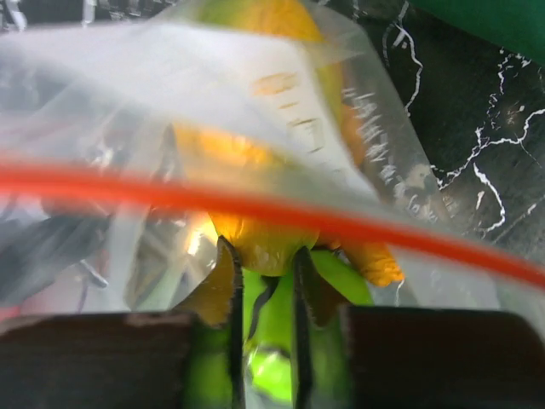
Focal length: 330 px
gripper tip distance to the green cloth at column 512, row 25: 143mm
